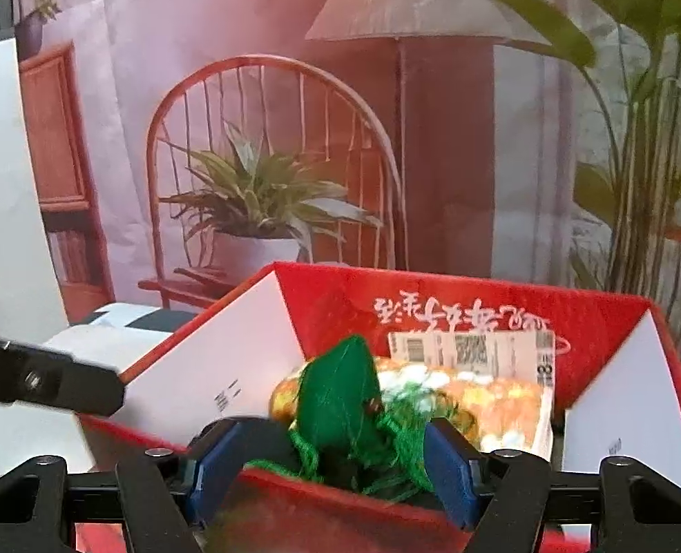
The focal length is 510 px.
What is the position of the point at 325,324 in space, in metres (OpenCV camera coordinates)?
(-0.012, 0.040, 0.424)

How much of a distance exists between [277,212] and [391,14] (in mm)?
303

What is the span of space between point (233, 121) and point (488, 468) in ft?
2.124

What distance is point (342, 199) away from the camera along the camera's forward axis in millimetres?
650

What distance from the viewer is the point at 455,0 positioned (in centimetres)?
49.9

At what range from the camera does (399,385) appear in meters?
0.344

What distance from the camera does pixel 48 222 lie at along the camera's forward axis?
898mm

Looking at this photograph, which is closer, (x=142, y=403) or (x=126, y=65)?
(x=142, y=403)

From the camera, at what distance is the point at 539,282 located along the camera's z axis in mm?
589

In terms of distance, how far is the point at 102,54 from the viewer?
0.707m

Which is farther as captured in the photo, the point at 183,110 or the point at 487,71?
the point at 183,110

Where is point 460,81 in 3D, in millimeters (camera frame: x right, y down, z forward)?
(133, -218, 535)

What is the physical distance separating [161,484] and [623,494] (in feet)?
0.252

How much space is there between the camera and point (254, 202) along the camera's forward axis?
0.703m

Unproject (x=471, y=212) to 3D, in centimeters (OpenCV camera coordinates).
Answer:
(15.4, -7.7, 59.3)

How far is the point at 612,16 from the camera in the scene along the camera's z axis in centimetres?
43.7

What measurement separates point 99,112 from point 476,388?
727 mm

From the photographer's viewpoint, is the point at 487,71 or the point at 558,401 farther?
the point at 487,71

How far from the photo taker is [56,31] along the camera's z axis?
28.47 inches

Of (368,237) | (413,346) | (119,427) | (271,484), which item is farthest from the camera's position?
(368,237)

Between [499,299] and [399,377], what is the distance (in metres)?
0.091

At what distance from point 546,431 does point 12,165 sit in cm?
116.9

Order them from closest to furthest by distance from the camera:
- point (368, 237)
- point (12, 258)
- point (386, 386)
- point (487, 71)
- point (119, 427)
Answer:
1. point (119, 427)
2. point (386, 386)
3. point (487, 71)
4. point (368, 237)
5. point (12, 258)
